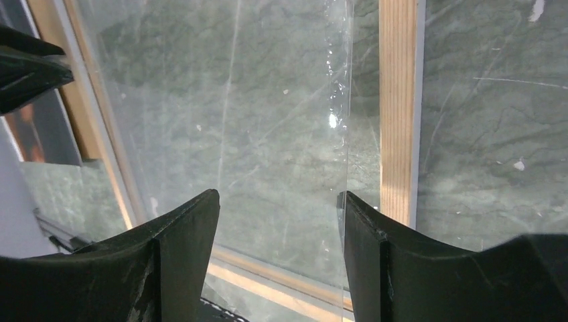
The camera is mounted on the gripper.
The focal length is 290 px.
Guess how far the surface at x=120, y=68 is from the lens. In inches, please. about 11.3 in
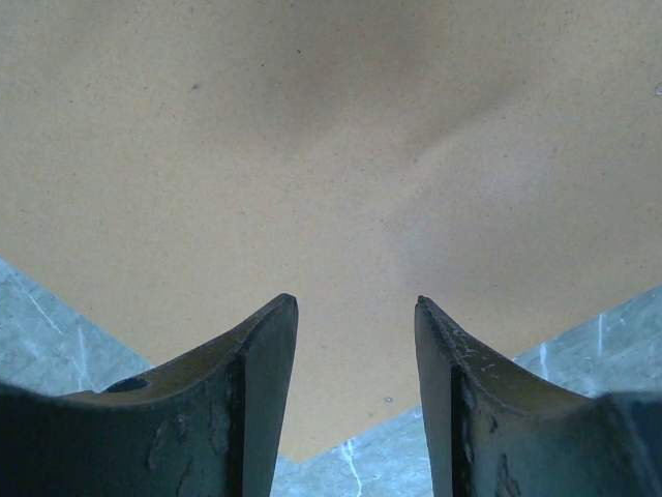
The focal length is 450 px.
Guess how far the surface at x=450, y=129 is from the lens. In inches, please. about 7.2 in
